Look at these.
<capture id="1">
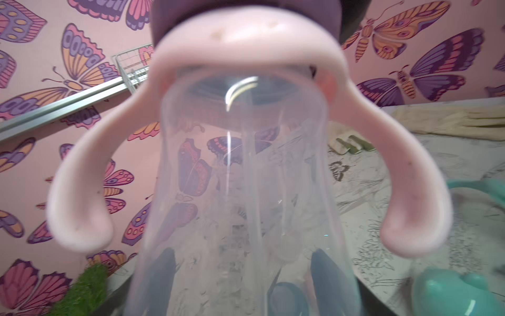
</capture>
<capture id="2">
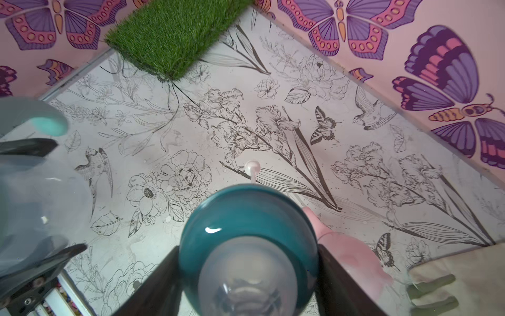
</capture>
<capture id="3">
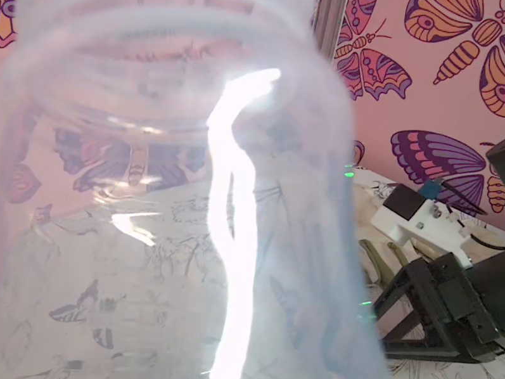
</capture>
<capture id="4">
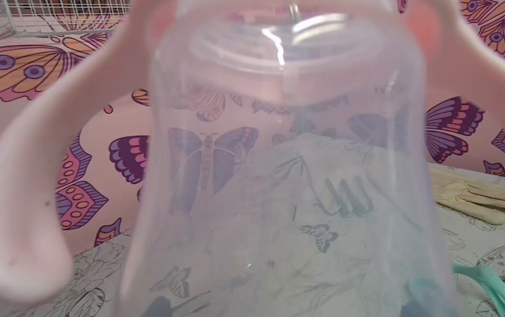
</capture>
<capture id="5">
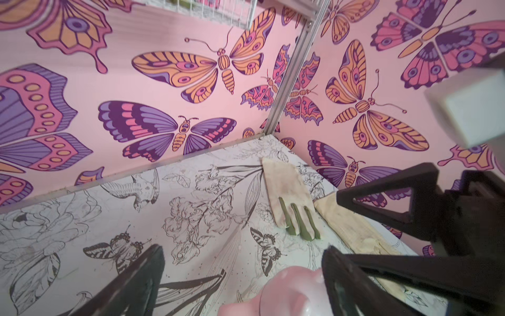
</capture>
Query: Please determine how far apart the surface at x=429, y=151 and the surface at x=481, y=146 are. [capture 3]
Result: Estimated: 7.9 cm.
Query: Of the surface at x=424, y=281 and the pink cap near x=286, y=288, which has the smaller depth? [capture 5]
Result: Closer: the surface at x=424, y=281
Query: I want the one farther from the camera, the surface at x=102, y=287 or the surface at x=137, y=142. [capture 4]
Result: It would be the surface at x=137, y=142.
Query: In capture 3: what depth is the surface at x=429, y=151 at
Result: 80.9 cm.
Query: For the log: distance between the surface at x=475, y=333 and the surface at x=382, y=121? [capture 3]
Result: Approximately 55.6 cm.
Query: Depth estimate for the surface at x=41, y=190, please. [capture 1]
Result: Around 40.9 cm.
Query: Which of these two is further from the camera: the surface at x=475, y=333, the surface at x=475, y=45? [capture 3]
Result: The surface at x=475, y=45 is the farther one.
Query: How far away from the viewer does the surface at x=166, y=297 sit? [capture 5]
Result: 26.8 cm.
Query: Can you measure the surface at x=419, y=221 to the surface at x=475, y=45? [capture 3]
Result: ~41.2 cm
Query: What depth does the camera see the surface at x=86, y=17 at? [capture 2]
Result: 44.7 cm or so.
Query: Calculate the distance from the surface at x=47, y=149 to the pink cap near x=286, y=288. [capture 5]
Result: About 42.7 cm, straight-line.
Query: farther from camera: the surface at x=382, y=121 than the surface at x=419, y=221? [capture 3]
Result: yep
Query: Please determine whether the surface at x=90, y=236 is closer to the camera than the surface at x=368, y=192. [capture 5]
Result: nope
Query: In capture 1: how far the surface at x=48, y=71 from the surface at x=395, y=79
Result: roughly 97.0 cm
